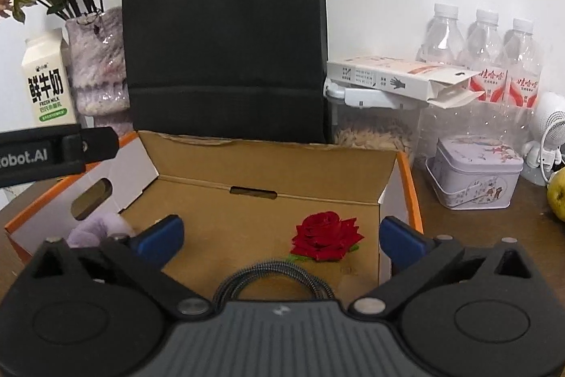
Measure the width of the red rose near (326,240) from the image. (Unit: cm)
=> 6 cm
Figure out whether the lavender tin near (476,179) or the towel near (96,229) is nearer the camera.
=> The towel
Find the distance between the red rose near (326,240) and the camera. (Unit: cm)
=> 25 cm
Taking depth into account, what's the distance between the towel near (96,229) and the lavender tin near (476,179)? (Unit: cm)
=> 39 cm
